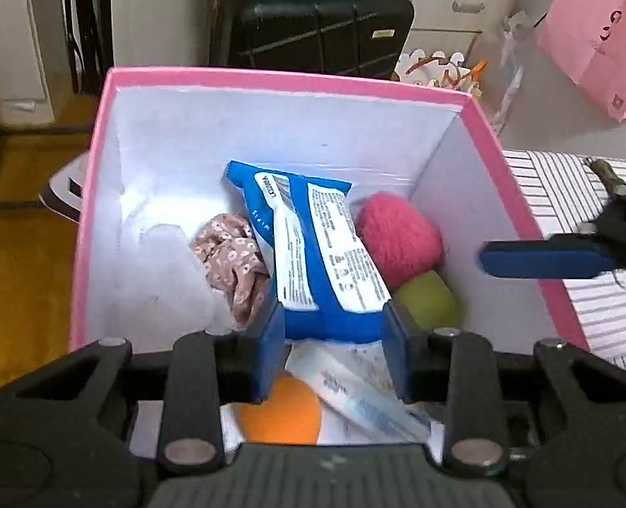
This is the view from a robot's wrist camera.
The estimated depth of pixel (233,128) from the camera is 25.2 centimeters.
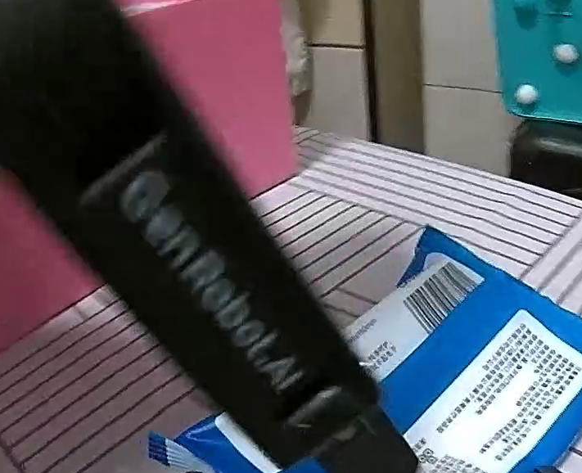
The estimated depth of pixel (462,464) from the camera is 13.7 centimeters.
